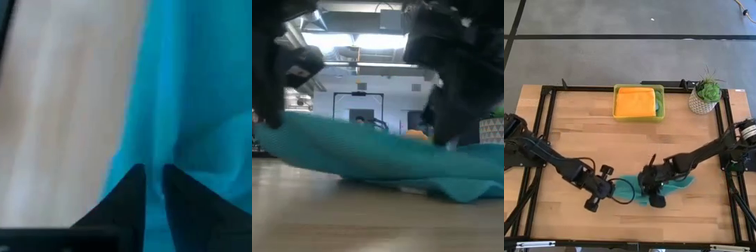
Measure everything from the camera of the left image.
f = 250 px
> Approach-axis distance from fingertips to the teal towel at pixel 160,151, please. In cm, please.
3.2 centimetres
